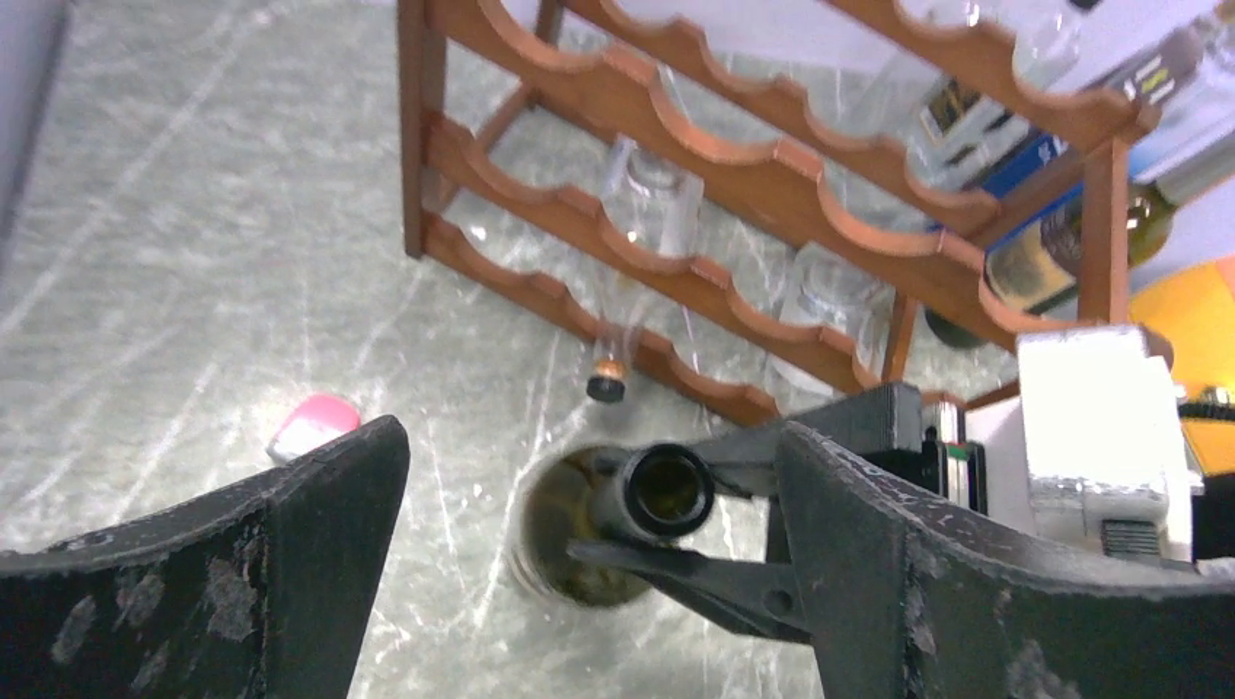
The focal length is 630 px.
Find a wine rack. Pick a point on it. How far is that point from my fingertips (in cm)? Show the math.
Where the fingertips would meet: at (590, 427), depth ≈ 14.9 cm
Wine rack: at (597, 88), depth ≈ 31.3 cm
Forward = object depth − fingertip depth = 31.3 − 14.9 = 16.4 cm
Right of the fingertips ≈ -0.3 cm
Down from the fingertips ≈ -15.0 cm
Straight-line distance = √(forward² + right² + down²) = √(16.4² + (-0.3)² + (-15.0)²) = 22.2 cm
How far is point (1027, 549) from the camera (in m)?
0.07
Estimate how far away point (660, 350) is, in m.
0.50
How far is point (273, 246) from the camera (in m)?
0.49
